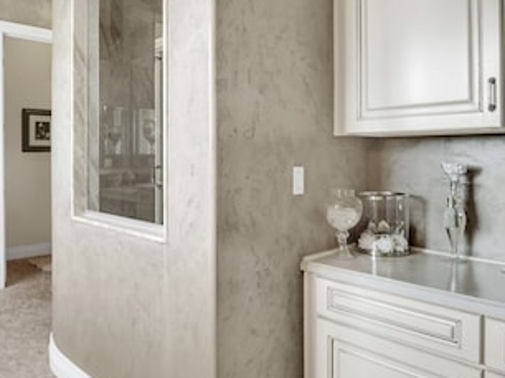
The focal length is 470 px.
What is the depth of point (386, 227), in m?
2.076
